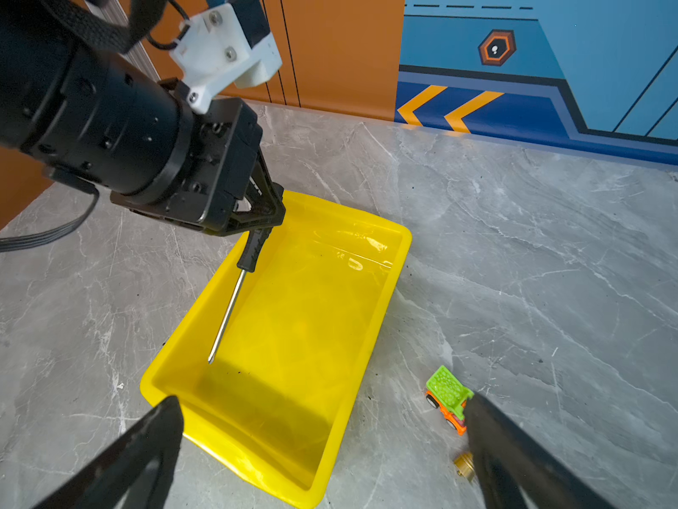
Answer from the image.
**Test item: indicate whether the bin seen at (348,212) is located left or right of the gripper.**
For the bin seen at (348,212), it's right.

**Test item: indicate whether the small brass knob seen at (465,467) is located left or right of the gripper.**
For the small brass knob seen at (465,467), it's right.

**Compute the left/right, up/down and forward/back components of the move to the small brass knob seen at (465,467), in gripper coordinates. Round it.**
Measured from the fingertips in the end effector's frame, the small brass knob seen at (465,467) lies 5 in right, 7 in down and 3 in forward.

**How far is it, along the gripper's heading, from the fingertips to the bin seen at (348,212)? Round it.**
About 10 in along the axis.

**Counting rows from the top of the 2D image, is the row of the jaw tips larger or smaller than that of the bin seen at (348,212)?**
The row number is larger for the jaw tips.

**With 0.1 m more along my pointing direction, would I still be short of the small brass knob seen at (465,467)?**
No

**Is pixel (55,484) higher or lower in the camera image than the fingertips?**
In the camera image, pixel (55,484) appears lower than the fingertips.

